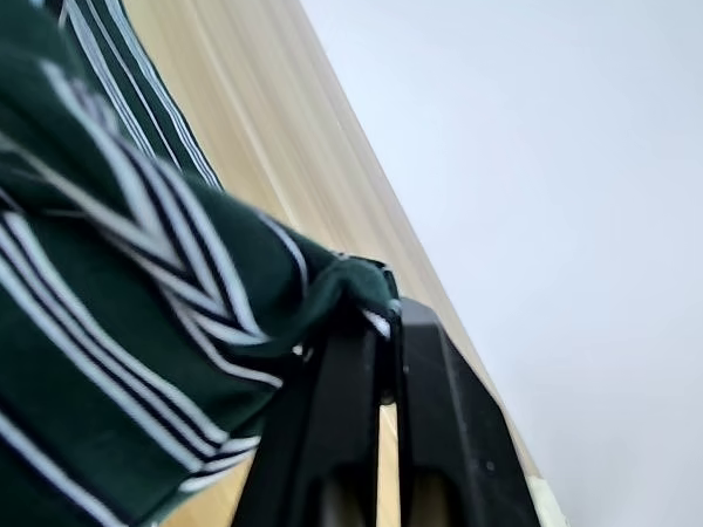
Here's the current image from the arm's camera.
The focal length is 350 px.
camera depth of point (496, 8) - 51.2 cm
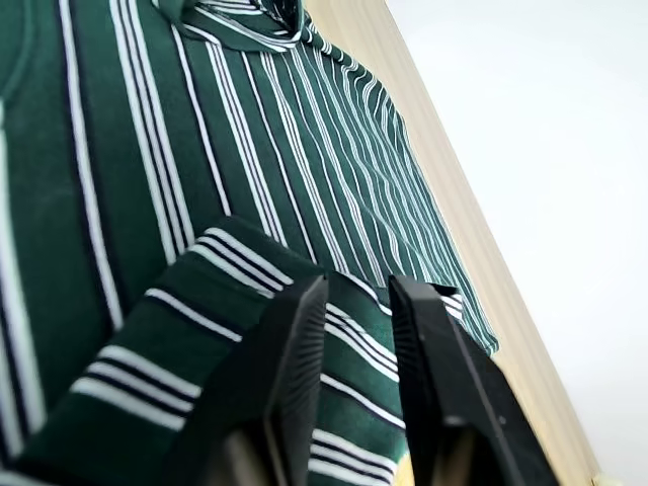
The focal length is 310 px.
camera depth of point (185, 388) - 10.1 cm
